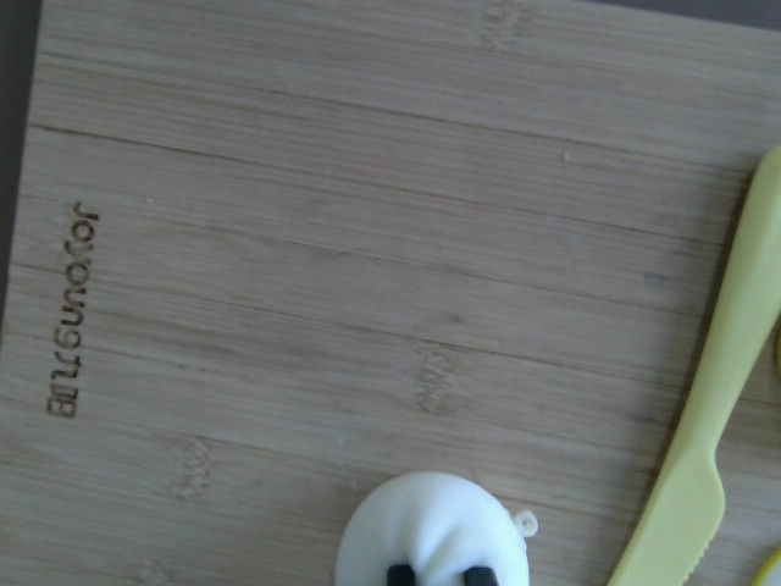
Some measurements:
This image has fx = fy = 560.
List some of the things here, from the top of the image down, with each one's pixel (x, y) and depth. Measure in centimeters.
- wooden cutting board: [275, 264]; 17.9 cm
- yellow plastic knife: [683, 509]; 17.1 cm

